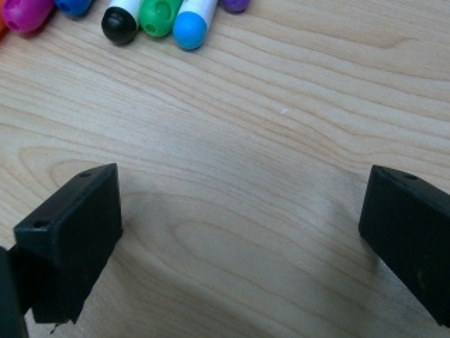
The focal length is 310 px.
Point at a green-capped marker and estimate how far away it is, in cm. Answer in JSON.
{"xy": [163, 14], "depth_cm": 13.4}
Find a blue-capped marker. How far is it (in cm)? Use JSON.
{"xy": [197, 20], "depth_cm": 13.1}
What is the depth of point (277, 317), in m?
0.090
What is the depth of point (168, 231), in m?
0.103
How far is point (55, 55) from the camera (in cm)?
14.1
